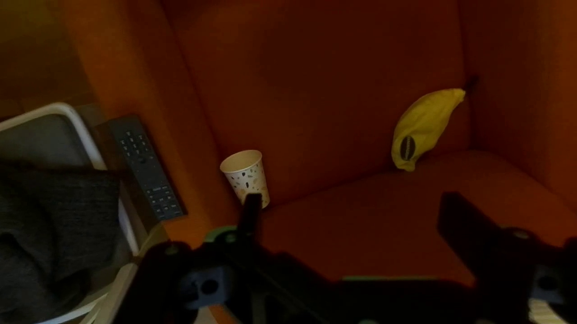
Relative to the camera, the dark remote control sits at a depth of 46.7 centimeters.
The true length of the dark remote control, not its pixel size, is 17.3 centimeters.
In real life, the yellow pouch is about 18.6 centimeters long.
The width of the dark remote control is 4.4 centimeters.
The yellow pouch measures 8.9 centimeters across.
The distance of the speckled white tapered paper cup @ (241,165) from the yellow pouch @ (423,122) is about 38.6 centimeters.
